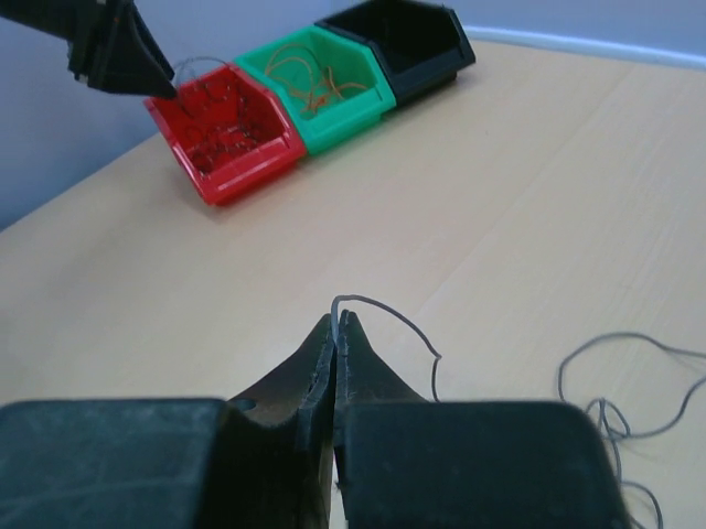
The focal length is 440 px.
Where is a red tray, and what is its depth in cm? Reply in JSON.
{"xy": [228, 131], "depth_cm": 56.3}
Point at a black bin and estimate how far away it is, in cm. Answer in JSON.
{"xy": [417, 41], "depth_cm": 58.2}
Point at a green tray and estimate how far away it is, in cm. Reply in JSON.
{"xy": [324, 127], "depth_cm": 47.1}
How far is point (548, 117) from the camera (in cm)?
46.3
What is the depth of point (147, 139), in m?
0.670
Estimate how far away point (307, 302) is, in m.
0.362
